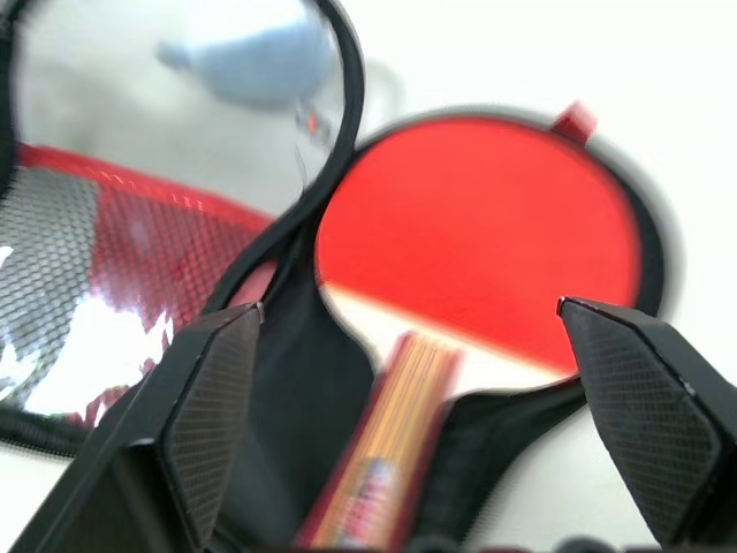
[INFO] the point at (433,375) depth (from camera) (cm): 20.1
[INFO] the point at (359,326) depth (from camera) (cm): 21.4
[INFO] the point at (471,507) depth (from camera) (cm): 17.9
